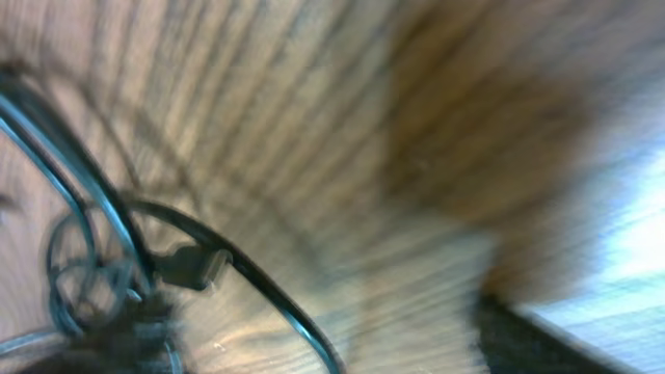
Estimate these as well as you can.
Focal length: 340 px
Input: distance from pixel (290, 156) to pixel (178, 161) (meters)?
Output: The Euclidean distance from pixel (290, 156) to pixel (178, 161) measures 0.04m.
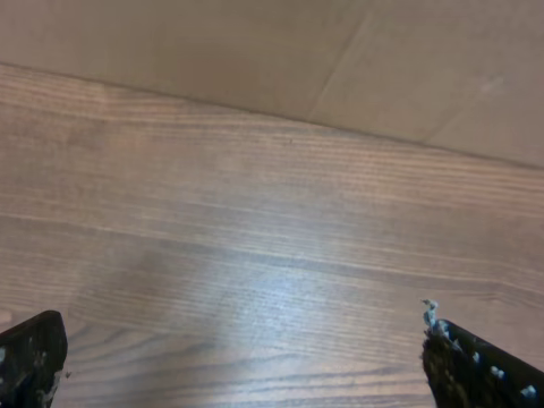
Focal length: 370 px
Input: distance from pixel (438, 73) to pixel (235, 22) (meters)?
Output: The Euclidean distance from pixel (438, 73) to pixel (235, 22) measures 0.19m.
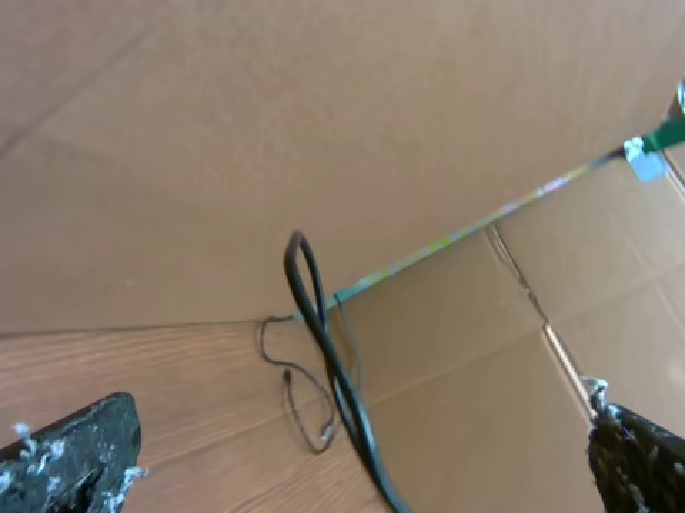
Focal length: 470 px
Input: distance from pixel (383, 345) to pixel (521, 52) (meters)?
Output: The Euclidean distance from pixel (383, 345) to pixel (521, 52) measures 0.66m.
